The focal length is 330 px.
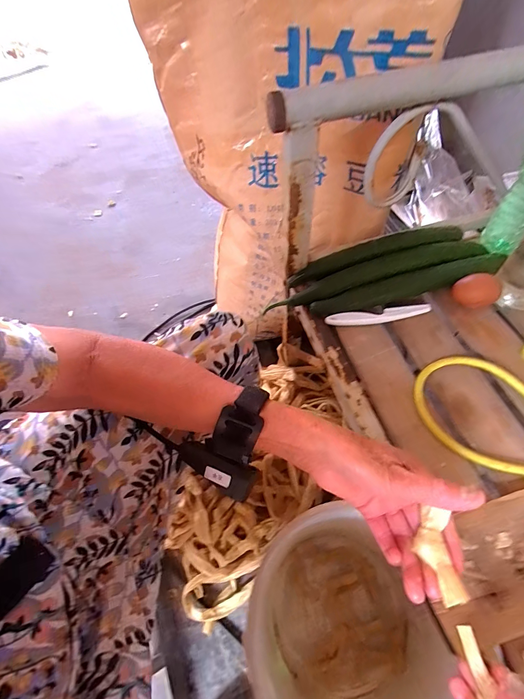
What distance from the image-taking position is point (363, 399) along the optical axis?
0.376 m

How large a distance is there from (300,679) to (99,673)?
37.2 cm

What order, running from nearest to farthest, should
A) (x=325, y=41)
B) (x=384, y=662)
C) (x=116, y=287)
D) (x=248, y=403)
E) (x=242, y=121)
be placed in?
(x=248, y=403) < (x=325, y=41) < (x=242, y=121) < (x=384, y=662) < (x=116, y=287)

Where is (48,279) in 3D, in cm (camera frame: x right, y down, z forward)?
(-70.8, -23.1, 108.6)

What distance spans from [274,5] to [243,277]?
0.398 meters

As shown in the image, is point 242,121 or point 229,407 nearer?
point 229,407

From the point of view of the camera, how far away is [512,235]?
17.67 inches

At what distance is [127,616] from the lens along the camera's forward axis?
30.0cm

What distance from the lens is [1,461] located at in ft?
0.982

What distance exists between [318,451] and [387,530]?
0.301 feet

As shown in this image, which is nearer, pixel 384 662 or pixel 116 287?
pixel 384 662

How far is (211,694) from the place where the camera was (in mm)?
509

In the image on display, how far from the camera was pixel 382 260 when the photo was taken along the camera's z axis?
44.6cm

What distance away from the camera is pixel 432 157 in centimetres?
84.8

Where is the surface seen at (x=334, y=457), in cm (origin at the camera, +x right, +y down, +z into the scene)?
(5.6, 8.2, 25.1)

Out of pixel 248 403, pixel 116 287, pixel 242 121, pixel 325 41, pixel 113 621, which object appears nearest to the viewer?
pixel 248 403

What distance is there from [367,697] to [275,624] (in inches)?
6.29

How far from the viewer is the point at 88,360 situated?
26.0cm

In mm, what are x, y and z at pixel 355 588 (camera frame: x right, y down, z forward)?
(160, 408, 559)

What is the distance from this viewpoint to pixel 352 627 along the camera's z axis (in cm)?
52.7

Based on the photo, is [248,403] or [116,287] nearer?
[248,403]

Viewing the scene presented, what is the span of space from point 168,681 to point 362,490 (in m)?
0.510

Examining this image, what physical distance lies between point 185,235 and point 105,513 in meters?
0.921
